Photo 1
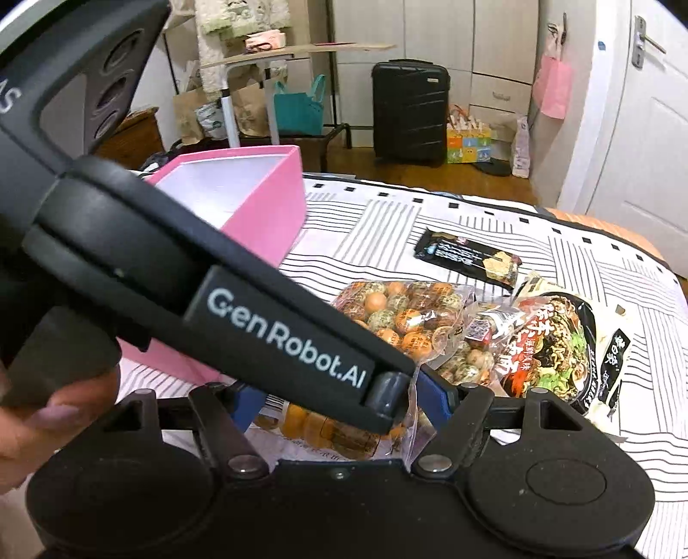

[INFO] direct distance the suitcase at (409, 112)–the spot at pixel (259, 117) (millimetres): 712
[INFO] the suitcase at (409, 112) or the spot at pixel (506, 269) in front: spot at pixel (506, 269)
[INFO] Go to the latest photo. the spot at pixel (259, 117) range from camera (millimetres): 1335
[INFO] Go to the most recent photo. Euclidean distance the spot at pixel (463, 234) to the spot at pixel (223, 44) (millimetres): 1407
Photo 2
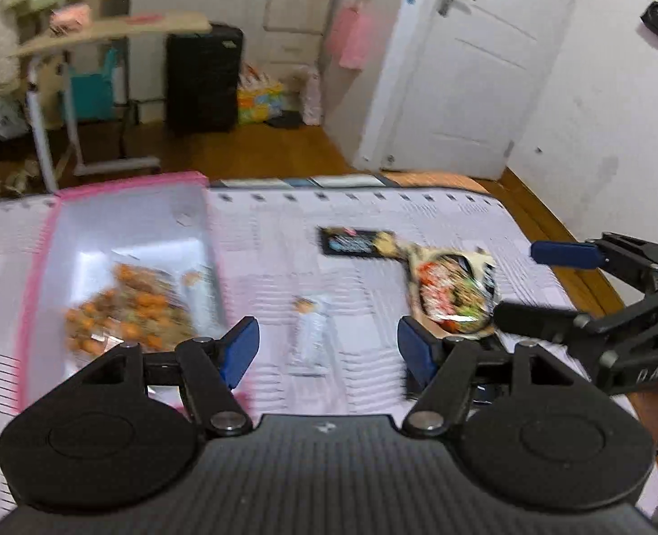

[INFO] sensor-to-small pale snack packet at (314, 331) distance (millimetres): 367
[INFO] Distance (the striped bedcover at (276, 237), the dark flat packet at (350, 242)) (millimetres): 109
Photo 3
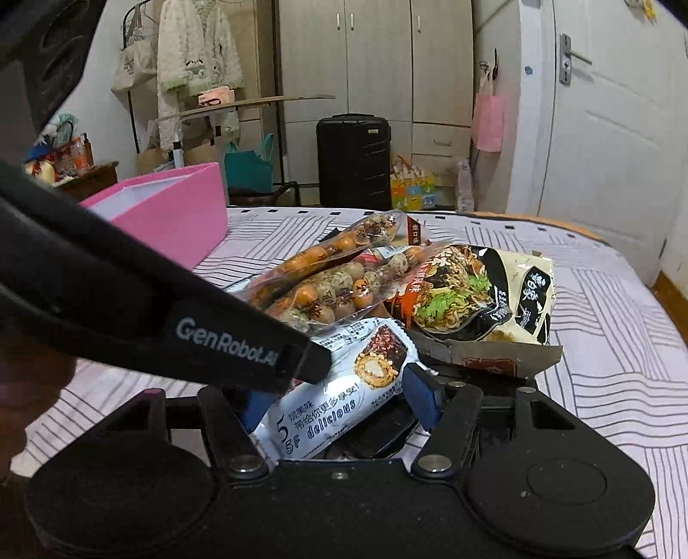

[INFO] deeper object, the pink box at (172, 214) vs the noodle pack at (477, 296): pink box
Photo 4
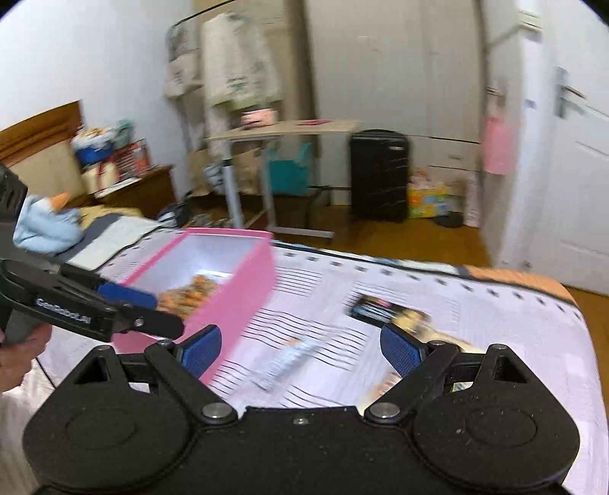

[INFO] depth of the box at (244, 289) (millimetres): 442
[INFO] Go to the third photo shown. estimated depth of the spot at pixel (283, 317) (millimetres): 197
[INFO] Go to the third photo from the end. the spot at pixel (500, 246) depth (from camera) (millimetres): 581
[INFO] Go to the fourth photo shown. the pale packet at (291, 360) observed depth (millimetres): 383
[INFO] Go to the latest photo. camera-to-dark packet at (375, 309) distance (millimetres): 450
